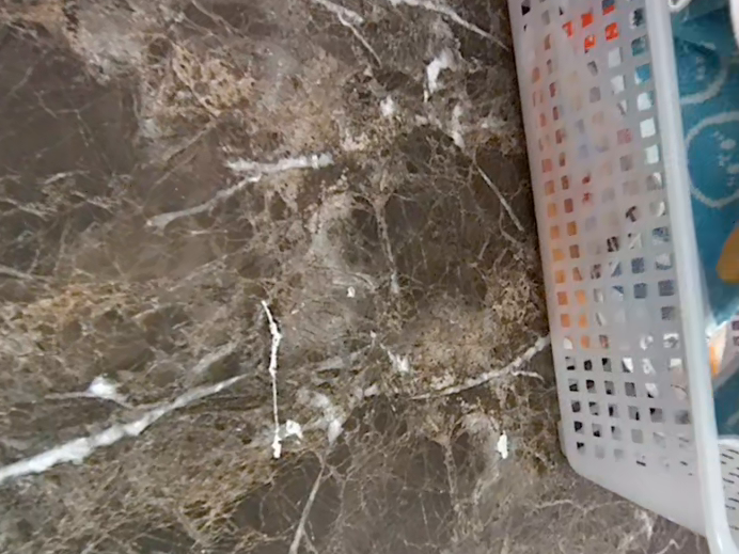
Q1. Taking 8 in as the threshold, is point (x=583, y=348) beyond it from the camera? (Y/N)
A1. Y

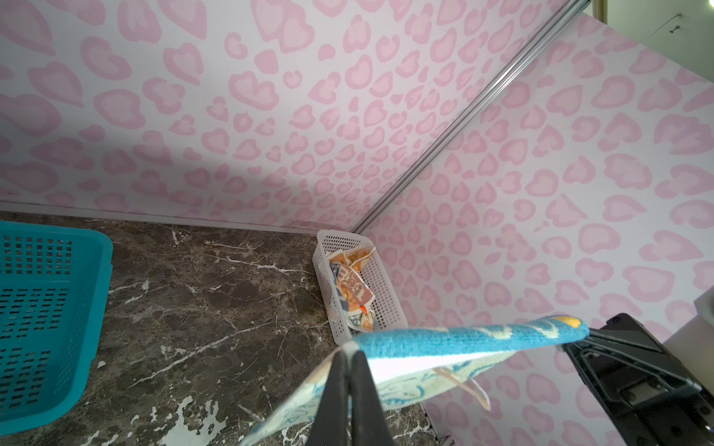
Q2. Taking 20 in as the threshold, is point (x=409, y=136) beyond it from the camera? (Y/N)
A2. Y

